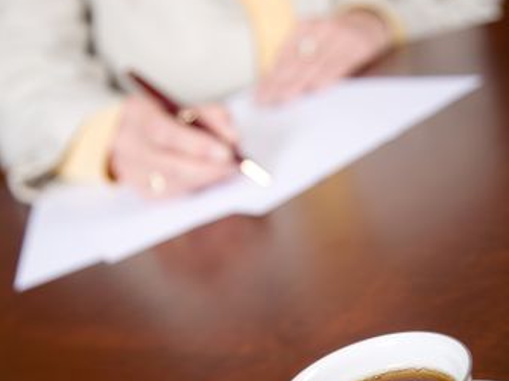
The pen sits 1.2 m from the camera.
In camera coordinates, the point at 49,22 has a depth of 1.5 m.
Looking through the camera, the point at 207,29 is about 1.6 m away.
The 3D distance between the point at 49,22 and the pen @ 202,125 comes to 0.5 m.
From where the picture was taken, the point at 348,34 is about 1.4 m away.
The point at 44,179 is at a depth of 1.4 m.
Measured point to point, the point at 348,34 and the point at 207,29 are 0.3 m apart.
